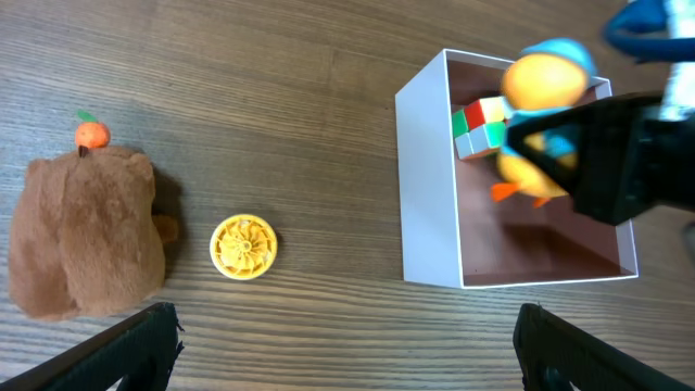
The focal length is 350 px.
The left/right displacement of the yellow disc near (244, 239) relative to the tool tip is 0.080 meters to the left.
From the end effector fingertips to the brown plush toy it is 0.176 meters.
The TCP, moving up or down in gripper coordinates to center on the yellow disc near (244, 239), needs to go 0.078 meters down.
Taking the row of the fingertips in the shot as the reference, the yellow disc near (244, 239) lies above it.
